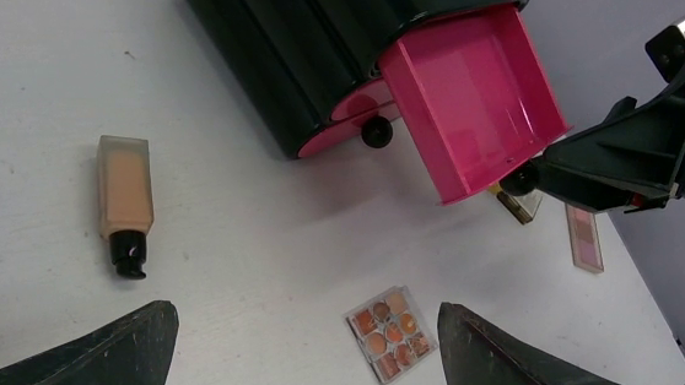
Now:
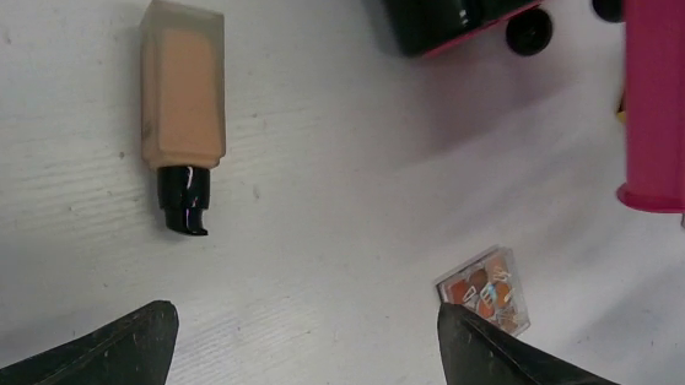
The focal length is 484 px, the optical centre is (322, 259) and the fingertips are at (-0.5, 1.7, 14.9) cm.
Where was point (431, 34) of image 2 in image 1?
[298, 139]
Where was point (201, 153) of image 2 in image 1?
[137, 221]
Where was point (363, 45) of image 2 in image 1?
[260, 157]
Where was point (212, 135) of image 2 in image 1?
[144, 209]
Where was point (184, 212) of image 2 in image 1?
[129, 262]
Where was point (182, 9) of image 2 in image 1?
[120, 139]
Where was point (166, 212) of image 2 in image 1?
[116, 265]
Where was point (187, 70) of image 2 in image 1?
[124, 173]
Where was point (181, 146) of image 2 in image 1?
[123, 218]
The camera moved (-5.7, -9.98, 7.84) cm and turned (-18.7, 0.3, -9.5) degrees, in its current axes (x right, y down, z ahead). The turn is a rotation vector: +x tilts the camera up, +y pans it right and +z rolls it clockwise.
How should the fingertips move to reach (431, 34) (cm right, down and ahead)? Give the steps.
In image 1: (298, 139)
Lens distortion: small
With the camera's turn undone = (298, 139) rotated by (18.7, -0.3, 9.5) degrees = (329, -53)
Disparity in x = 329 - 431 = -102 px
Pixels from centre = 329 - 322 = 7 px
Depth = (focal length × move right - pixels from centre × move ahead) / disparity = (484 × (-5.7) - 7 × 7.84) / (-102) = (-2758.8 - 54.88) / (-102) = -2813.68 / (-102) = 27.6 cm
Right of the camera ≈ 6.3 cm
Down from the camera ≈ -12.9 cm
From the fingertips = (right, down, depth) - fingertips = (6.3, -12.9, 27.6) - (-0.5, 1.7, 14.9) = (6.8, -14.6, 12.7) cm
If I closed now, would that point be between the fingertips? no
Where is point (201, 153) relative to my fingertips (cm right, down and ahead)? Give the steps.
In image 1: (137, 221)
Lens distortion: small
With the camera's turn undone = (137, 221) rotated by (18.7, -0.3, 9.5) degrees = (140, 17)
Disparity in y = 17 - 153 = -136 px
Pixels from centre = 17 - 259 = -242 px
Depth = (focal length × move down - pixels from centre × move ahead) / disparity = (484 × (-9.98) - (-242) × 7.84) / (-136) = (-4830.32 - (-1897.28)) / (-136) = -2933.04 / (-136) = 21.6 cm
Right of the camera = (x - centre x) × depth / focal length = (201 - 322) × 21.6 / 484 = -5.4 cm
Down from the camera = (y - centre y) × depth / focal length = (153 - 259) × 21.6 / 484 = -4.7 cm
From the fingertips = (right, down, depth) - fingertips = (-5.4, -4.7, 21.6) - (-0.5, 1.7, 14.9) = (-4.9, -6.4, 6.7) cm
If I closed now, would that point be between the fingertips? no
